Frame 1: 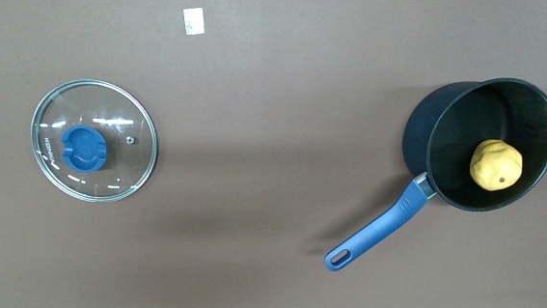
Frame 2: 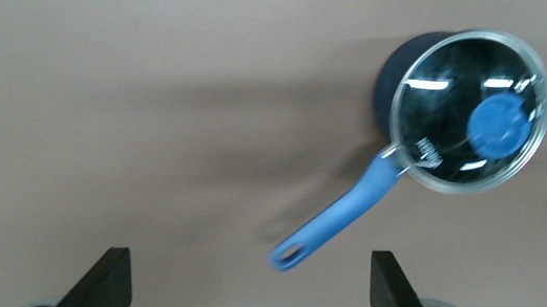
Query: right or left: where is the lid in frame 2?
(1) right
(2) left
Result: 1
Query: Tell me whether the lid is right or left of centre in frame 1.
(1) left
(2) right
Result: 1
